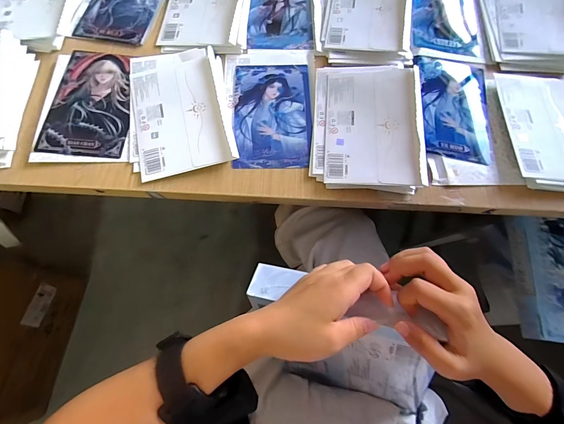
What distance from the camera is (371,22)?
467mm

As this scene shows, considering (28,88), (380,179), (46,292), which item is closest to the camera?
(380,179)

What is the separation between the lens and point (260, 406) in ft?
1.36

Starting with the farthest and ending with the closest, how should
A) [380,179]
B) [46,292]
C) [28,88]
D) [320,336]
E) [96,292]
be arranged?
[96,292] → [46,292] → [28,88] → [380,179] → [320,336]

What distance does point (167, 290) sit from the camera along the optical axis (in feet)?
3.48

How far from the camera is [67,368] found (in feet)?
3.20

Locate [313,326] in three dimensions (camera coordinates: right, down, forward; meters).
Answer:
(0.025, 0.088, 0.247)

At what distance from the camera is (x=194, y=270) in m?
1.08

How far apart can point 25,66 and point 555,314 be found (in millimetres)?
886

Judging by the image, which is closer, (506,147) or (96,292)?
(506,147)

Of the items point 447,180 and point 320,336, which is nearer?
point 320,336

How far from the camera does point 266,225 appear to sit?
1061 mm

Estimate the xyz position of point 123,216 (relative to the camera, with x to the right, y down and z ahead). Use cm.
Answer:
(-53.8, 1.1, 105.8)

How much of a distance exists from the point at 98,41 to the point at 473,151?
22.82 inches

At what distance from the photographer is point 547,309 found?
1.636 feet

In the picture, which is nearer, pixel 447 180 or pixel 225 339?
pixel 225 339

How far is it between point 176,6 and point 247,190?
348mm

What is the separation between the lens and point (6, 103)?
40.1cm

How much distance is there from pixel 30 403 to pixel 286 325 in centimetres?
104.1

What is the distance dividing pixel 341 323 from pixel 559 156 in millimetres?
400

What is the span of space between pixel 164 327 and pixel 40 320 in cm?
33.2

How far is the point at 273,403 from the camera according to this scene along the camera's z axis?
1.349 ft

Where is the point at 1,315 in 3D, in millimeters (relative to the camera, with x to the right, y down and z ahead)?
(-646, 236, 736)
